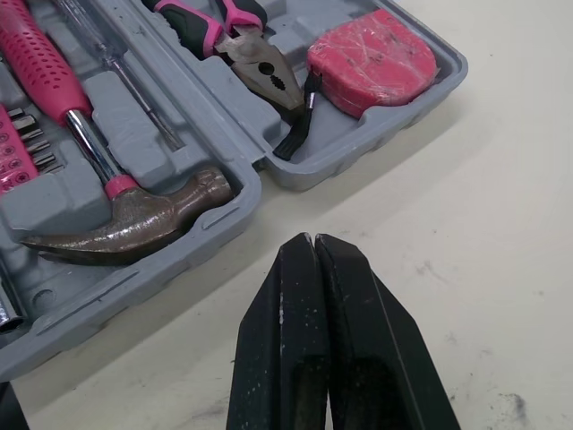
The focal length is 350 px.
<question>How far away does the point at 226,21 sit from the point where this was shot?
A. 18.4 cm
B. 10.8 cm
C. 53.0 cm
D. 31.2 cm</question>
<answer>A</answer>
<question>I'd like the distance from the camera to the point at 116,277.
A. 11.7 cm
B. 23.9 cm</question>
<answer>A</answer>
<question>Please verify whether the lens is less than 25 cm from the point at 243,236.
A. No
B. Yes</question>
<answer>B</answer>
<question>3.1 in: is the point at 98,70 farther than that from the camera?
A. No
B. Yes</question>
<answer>B</answer>
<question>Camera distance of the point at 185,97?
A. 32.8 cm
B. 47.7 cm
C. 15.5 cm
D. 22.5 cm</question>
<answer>C</answer>
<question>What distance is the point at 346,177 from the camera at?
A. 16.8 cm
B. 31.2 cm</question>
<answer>A</answer>
